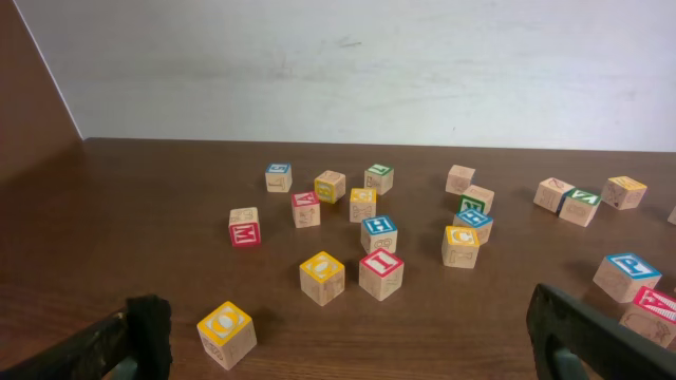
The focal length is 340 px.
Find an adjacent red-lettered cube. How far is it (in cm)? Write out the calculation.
Position in the image: (245, 226)
Endpoints: (242, 208), (246, 245)
Size in the image = sqrt((246 - 242)^2 + (245 - 208)^2) = 37 px
True size: about 4.2 cm
Depth = focal length * true size / size in the image = 340 * 4.2 / 37 = 38.6 cm
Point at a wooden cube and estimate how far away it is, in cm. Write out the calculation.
Position in the image: (226, 326)
Endpoints: (207, 353), (247, 315)
Size in the image = sqrt((247 - 207)^2 + (353 - 315)^2) = 55 px
True size: about 4.2 cm
Depth = focal length * true size / size in the image = 340 * 4.2 / 55 = 26.0 cm
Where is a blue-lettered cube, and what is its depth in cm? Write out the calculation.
Position in the image: (470, 217)
Endpoints: (460, 212), (489, 233)
Size in the image = sqrt((489 - 460)^2 + (233 - 212)^2) = 36 px
True size: about 3.8 cm
Depth = focal length * true size / size in the image = 340 * 3.8 / 36 = 35.9 cm
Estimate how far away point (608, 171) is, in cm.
53.0
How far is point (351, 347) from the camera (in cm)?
27.4
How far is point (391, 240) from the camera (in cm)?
35.8
